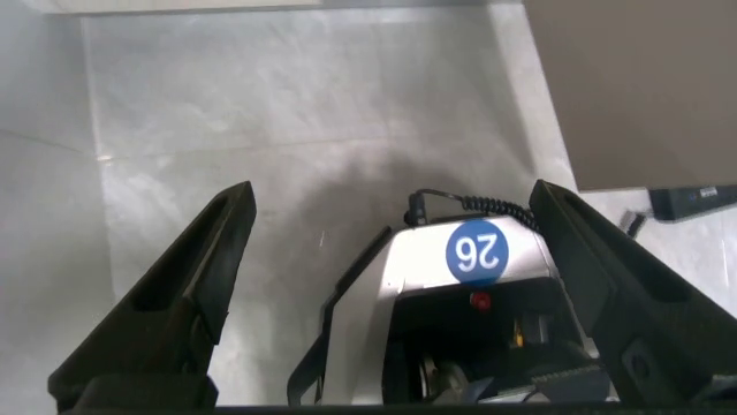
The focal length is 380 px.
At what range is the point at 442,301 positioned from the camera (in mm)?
540

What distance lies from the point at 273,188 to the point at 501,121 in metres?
0.501

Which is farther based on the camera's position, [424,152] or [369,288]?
[424,152]

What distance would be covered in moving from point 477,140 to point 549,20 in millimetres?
251

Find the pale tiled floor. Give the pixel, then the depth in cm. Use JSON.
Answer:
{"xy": [288, 104], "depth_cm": 73.8}

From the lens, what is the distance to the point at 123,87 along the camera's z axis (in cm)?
69.5

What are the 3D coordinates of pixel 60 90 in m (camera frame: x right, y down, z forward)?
(-0.501, -0.198, 0.610)

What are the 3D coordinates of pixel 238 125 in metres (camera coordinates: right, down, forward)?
(-0.246, -0.167, 0.726)

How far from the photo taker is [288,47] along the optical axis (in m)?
0.735

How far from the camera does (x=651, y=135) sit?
51.7cm

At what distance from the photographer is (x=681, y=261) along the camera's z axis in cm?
87.5

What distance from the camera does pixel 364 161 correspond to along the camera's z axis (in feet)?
2.497

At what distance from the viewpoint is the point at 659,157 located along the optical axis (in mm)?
517

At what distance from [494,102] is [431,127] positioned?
15.3 cm

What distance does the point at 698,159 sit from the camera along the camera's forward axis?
46.4cm

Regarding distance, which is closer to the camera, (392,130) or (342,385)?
(342,385)

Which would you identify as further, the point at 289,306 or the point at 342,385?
the point at 289,306

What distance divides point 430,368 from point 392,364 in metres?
0.054
